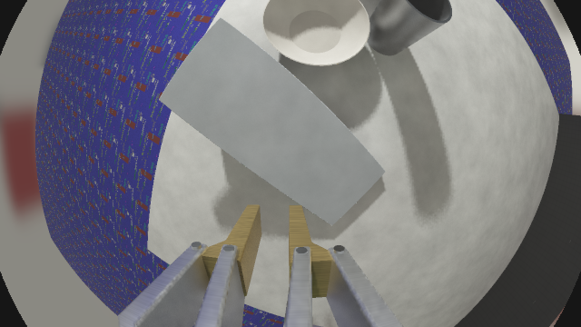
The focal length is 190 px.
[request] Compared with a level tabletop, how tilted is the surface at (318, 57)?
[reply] 41 degrees
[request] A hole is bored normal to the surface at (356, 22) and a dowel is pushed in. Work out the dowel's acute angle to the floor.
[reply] 40 degrees
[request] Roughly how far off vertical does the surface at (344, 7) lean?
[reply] 43 degrees
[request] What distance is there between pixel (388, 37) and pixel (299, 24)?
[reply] 11 cm
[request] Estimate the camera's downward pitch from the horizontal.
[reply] 78 degrees
